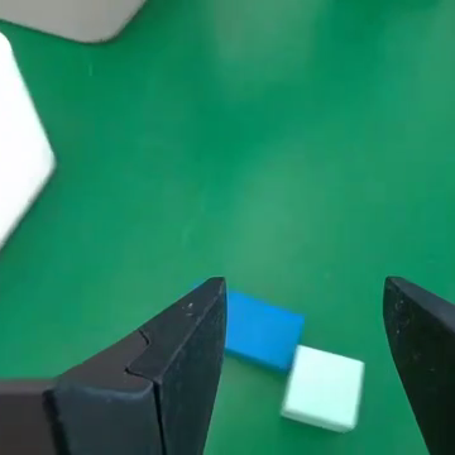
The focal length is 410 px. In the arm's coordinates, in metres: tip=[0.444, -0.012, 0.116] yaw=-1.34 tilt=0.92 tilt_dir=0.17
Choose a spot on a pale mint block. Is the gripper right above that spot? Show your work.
Pale mint block: pixel (324, 387)
Where the gripper would land: (271, 390)
Error right in the picture ≈ 0.021 m
Error up in the picture ≈ -0.004 m
Picture right, in the arm's axes = (cos(yaw), sin(yaw)) = (cos(-1.34), sin(-1.34)) = (0.229, -0.973)
Picture up, in the arm's axes = (-sin(yaw), cos(yaw)) = (0.973, 0.229)
Move = error right * picture right + error up * picture up = 0.021 * (0.229, -0.973) + (-0.004) * (0.973, 0.229) = (0.001, -0.021) m
Target = tip + move = (0.444, -0.012) + (0.001, -0.021) = (0.445, -0.033) m
Length of the move = sqrt(0.001^2 + (-0.021)^2) = 0.021 m
Lined up (within 0.02 m)? 0.021 >= 0.02, so no
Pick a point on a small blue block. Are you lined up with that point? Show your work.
Small blue block: pixel (262, 336)
Where the gripper would land: (271, 390)
Error right in the picture ≈ -0.006 m
Error up in the picture ≈ 0.023 m
Picture right, in the arm's axes = (cos(yaw), sin(yaw)) = (cos(-1.34), sin(-1.34)) = (0.229, -0.973)
Picture up, in the arm's axes = (-sin(yaw), cos(yaw)) = (0.973, 0.229)
Move = error right * picture right + error up * picture up = -0.006 * (0.229, -0.973) + 0.023 * (0.973, 0.229) = (0.021, 0.011) m
Target = tip + move = (0.444, -0.012) + (0.021, 0.011) = (0.465, -0.001) m
Length of the move = sqrt(0.021^2 + 0.011^2) = 0.024 m
Lined up (within 0.02 m)? 0.024 >= 0.02, so no
